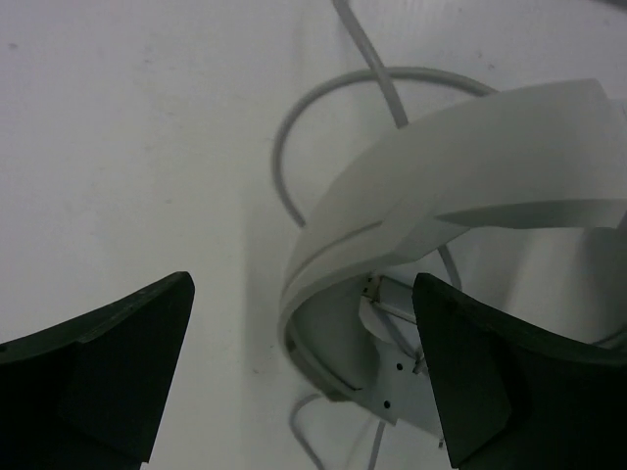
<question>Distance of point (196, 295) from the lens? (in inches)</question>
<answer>Looks like 9.9 in.</answer>
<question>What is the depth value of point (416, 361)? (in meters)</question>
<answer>It's about 0.227 m away.</answer>
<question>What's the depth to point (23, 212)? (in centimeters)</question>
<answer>The depth is 25.6 cm.</answer>
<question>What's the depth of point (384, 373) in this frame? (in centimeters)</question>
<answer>21.7 cm from the camera.</answer>
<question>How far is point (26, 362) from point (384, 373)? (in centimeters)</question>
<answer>Looks like 18.3 cm.</answer>
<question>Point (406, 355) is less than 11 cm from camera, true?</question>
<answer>no</answer>
